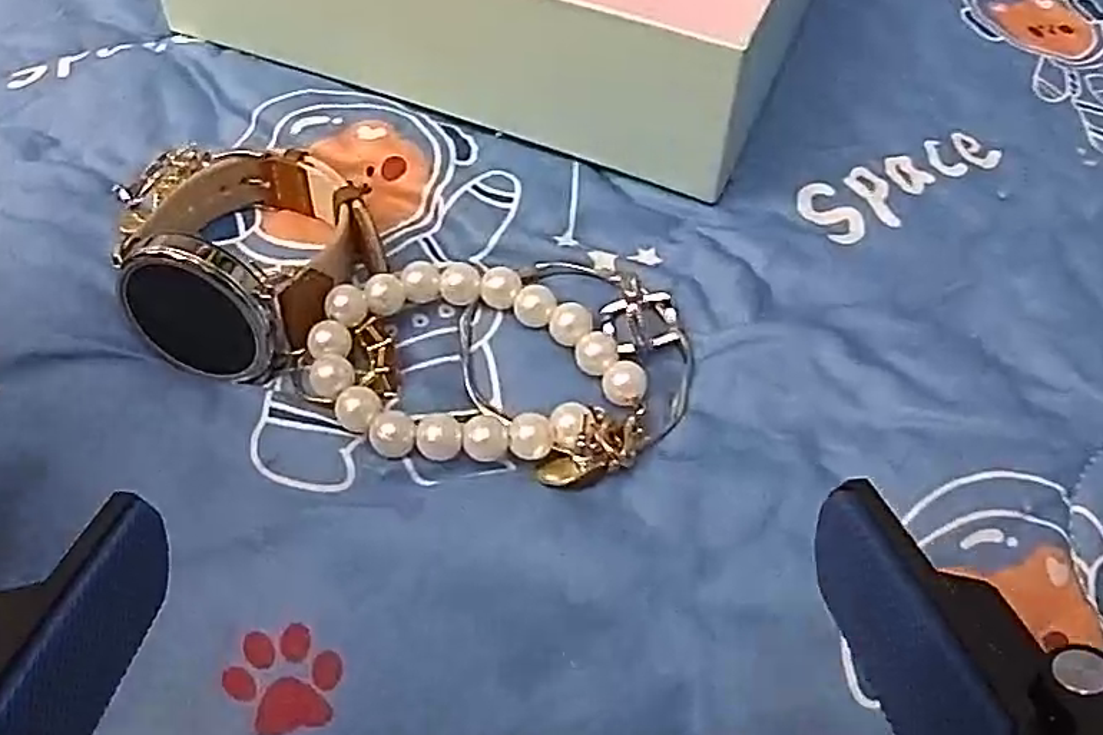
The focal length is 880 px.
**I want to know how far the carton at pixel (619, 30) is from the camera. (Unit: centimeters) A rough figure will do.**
About 20 centimeters

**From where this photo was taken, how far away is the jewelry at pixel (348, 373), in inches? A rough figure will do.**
About 7 inches

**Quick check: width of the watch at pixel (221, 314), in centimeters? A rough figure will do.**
About 6 centimeters

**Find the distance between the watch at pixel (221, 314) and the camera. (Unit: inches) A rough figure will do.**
About 7 inches

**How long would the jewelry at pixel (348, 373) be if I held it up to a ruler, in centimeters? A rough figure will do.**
About 8 centimeters

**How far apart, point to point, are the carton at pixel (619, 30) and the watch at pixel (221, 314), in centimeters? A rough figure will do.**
About 11 centimeters

